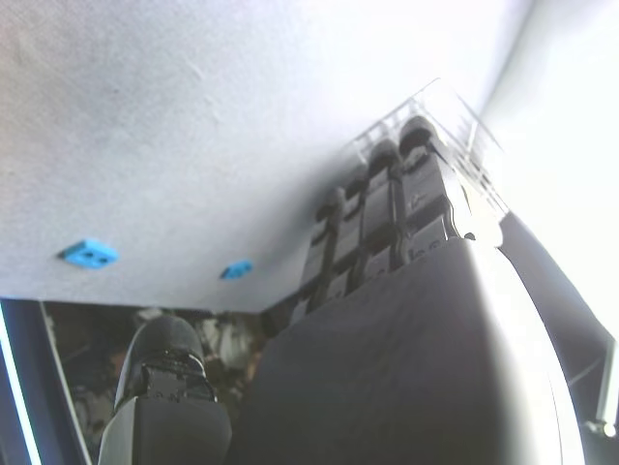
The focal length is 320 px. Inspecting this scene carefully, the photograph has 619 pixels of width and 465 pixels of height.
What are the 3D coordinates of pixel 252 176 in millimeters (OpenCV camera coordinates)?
(-83, -75, 340)

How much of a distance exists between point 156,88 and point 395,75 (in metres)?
0.223

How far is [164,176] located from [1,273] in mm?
166

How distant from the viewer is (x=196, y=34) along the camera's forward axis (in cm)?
18.7

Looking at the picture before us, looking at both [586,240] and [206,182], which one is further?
[586,240]

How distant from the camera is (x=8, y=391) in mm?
432

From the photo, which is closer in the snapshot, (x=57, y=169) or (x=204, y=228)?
(x=57, y=169)

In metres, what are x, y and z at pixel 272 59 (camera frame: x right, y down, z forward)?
(-0.043, -0.136, 0.230)

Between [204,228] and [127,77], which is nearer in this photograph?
[127,77]

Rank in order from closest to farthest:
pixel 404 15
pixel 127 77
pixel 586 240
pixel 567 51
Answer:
pixel 127 77, pixel 404 15, pixel 567 51, pixel 586 240

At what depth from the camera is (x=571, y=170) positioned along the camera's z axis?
45.0 centimetres

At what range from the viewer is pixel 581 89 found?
0.367 meters

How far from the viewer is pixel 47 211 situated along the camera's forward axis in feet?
0.790

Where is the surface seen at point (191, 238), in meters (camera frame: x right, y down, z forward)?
(-0.169, -0.011, 0.385)

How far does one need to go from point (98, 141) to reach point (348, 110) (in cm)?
22.1

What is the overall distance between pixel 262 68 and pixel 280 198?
0.193m

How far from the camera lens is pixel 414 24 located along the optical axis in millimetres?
275

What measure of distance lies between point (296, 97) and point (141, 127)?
0.406 feet

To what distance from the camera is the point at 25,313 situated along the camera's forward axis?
52.0 centimetres

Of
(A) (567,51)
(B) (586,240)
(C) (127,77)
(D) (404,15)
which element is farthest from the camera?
(B) (586,240)

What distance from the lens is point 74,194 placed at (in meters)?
0.239

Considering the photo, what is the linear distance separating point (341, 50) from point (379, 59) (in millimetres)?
48

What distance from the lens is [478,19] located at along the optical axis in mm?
314
